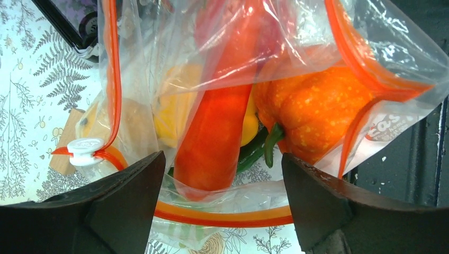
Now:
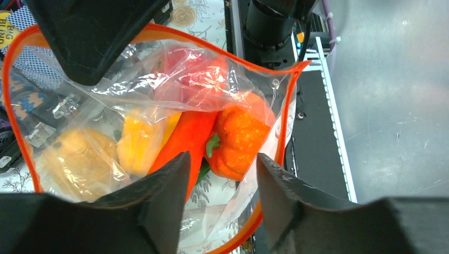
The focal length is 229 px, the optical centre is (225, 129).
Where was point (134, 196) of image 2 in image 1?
on the gripper
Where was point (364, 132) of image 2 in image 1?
out of view
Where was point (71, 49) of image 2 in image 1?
moved
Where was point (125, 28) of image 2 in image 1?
moved
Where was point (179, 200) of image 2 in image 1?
on the gripper
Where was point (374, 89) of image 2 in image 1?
out of view
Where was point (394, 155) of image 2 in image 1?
out of view
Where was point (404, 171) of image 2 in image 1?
out of view
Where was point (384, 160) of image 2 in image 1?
out of view
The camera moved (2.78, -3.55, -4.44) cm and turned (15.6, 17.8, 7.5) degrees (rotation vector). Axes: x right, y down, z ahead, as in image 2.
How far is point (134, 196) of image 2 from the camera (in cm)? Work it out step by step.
Same point in image 1: it moves with the camera, so can't triangulate
Estimated depth: about 7.7 cm
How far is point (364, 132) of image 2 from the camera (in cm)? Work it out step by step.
Same point in image 1: out of view, so can't triangulate
Estimated depth: about 29.9 cm
